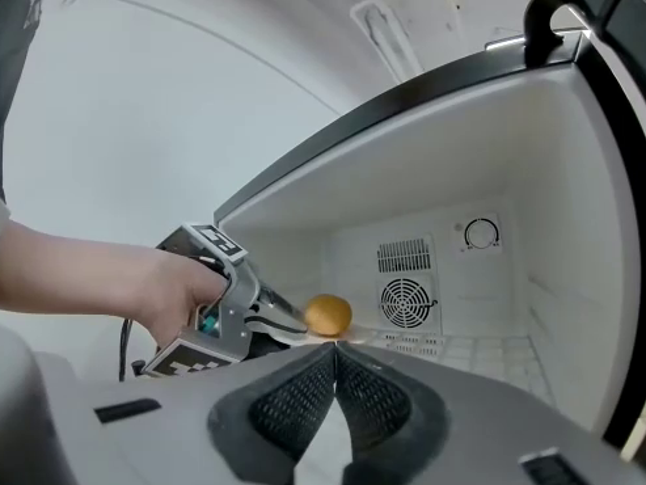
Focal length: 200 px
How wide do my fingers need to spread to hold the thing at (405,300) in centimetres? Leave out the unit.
7.9
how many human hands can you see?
just one
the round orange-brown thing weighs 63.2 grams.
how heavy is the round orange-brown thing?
it weighs 63.2 grams.
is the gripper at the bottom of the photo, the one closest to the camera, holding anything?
no, nothing
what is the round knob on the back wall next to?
the vents
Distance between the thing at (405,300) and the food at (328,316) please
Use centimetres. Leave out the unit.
12.0
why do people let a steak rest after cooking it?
resting lets the juices settle back into the meat so it stays moist when you cut it.
